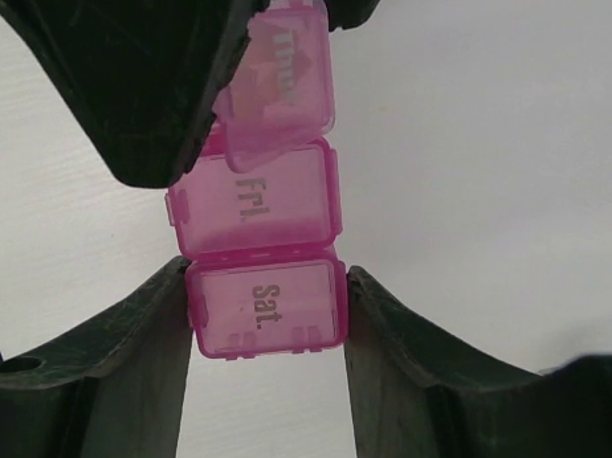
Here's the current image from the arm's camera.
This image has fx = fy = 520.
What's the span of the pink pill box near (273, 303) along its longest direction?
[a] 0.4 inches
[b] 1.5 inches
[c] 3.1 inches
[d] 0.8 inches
[b]
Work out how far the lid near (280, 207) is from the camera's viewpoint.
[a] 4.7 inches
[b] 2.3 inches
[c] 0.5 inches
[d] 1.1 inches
[a]
